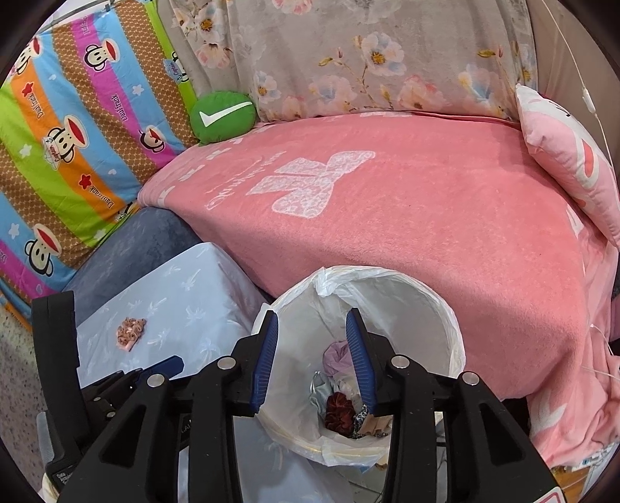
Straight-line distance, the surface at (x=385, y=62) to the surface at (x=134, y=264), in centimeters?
~107.5 cm
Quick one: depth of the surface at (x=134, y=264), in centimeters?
I'd estimate 64.0 cm.
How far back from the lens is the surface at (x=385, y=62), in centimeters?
It's roughly 57.0 cm from the lens.
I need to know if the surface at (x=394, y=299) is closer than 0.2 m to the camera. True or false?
false
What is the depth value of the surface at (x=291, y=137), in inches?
29.0 in.
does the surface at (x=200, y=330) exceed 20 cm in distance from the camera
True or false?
true
